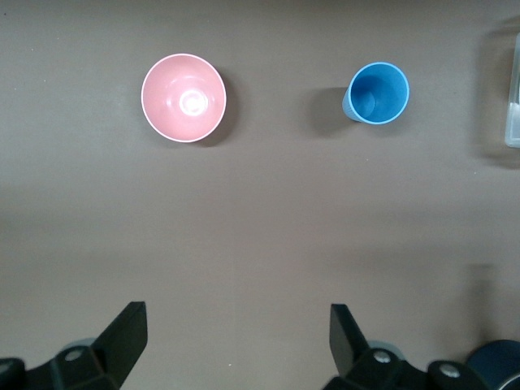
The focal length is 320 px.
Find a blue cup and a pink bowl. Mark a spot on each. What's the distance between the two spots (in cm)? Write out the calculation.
Blue cup: pixel (378, 93), depth ≈ 50.7 cm
Pink bowl: pixel (183, 93), depth ≈ 53.2 cm
Difference in the image plane ≈ 32.2 cm
Depth difference = 53.2 − 50.7 = 2.5 cm
Total distance = √(difference in the image plane² + depth difference²) = √(32.2² + 2.5²) = 32.3 cm
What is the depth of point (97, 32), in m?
0.535
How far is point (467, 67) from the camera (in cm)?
51.6
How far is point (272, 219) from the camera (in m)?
0.570
